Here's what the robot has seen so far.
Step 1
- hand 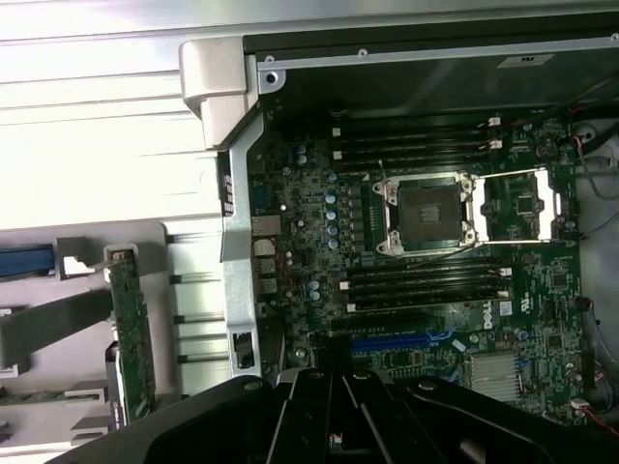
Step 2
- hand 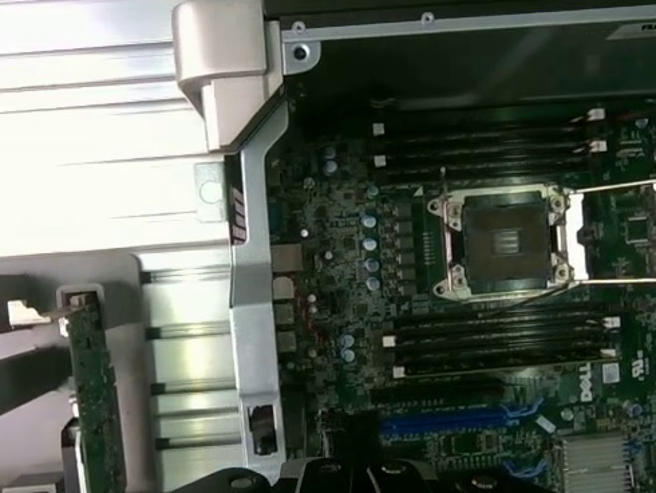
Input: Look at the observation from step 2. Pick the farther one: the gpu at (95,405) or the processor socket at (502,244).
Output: That would be the processor socket.
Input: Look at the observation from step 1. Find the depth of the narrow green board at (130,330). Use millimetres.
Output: Roughly 305 millimetres from the viewpoint.
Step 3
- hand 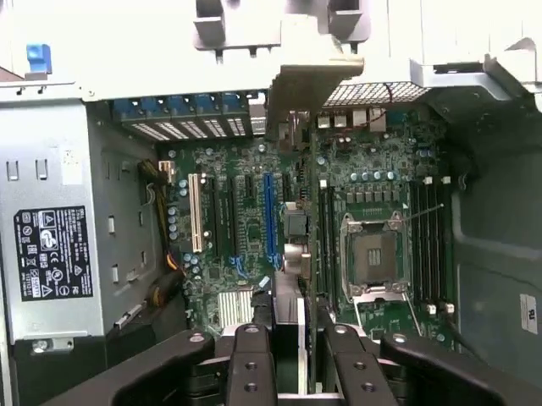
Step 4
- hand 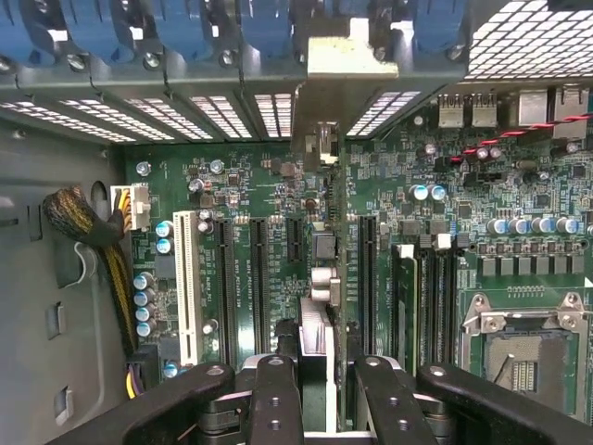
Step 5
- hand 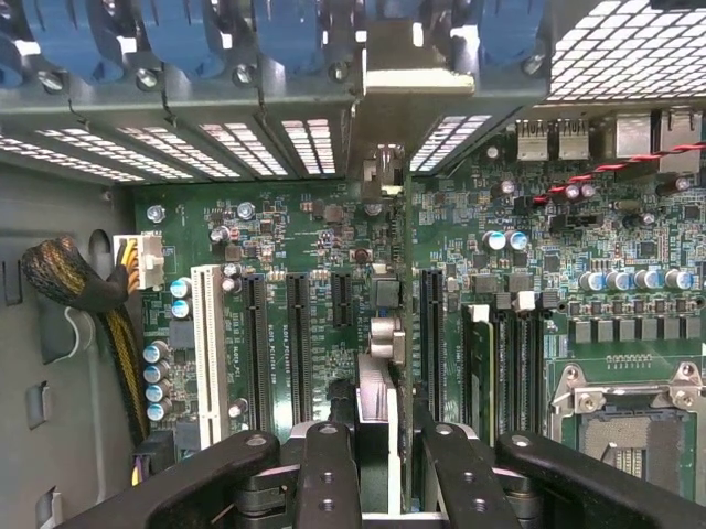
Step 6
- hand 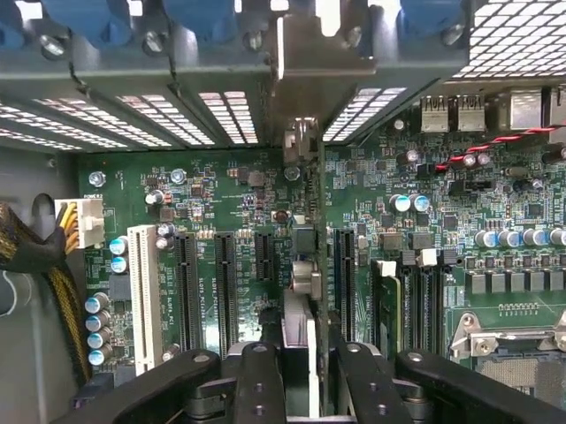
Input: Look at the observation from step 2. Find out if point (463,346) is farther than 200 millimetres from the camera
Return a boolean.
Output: true
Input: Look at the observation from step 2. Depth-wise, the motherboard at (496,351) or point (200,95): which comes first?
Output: It's point (200,95).
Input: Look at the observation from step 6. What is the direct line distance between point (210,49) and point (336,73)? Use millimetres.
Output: About 26 millimetres.
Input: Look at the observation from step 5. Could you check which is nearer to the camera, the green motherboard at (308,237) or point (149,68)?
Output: Point (149,68) is nearer the lens.
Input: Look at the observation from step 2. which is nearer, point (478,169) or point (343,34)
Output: Point (343,34) is the nearer one.
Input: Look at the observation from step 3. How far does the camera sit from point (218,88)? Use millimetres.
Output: About 222 millimetres from the camera.
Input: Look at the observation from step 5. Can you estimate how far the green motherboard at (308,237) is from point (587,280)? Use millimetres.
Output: Roughly 129 millimetres in a straight line.
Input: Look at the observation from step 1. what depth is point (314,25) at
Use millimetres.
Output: Close to 357 millimetres.
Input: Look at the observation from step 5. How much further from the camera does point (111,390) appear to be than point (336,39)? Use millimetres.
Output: About 99 millimetres further away.
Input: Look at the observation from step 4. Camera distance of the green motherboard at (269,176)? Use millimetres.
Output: Estimated at 206 millimetres.
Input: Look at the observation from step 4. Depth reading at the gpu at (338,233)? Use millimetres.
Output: That's 125 millimetres.
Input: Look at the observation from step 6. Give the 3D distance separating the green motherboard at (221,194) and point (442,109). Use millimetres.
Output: Roughly 115 millimetres.
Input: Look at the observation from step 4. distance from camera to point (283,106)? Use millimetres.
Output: About 127 millimetres.
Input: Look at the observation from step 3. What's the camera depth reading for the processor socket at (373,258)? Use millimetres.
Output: Close to 374 millimetres.
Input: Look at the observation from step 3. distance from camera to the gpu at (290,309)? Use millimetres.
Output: Close to 126 millimetres.
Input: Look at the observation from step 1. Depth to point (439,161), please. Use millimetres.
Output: It's 349 millimetres away.
